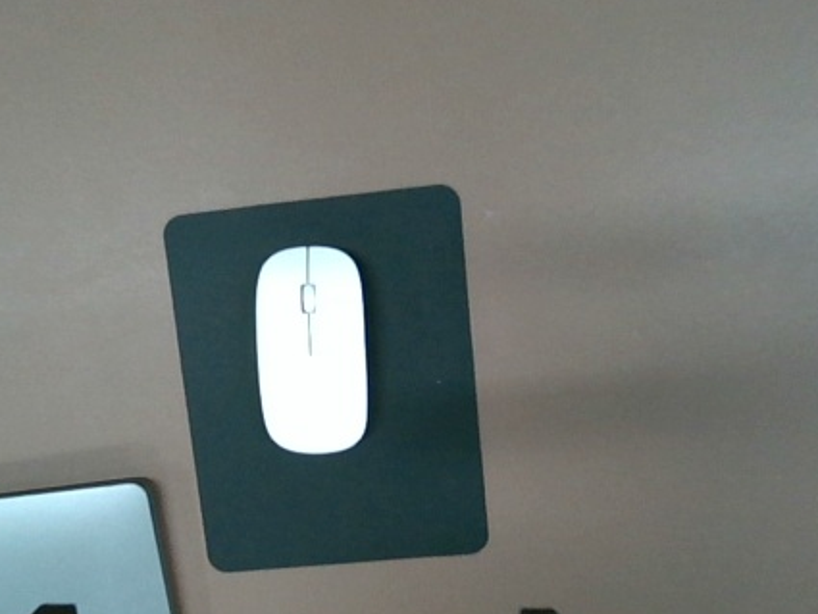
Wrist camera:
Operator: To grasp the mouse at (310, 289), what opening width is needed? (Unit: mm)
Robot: Maybe 58 mm.
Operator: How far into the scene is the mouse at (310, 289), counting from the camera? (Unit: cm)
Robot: Somewhere near 39.7 cm.
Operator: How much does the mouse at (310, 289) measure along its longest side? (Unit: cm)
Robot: Around 11.3 cm, longest side.
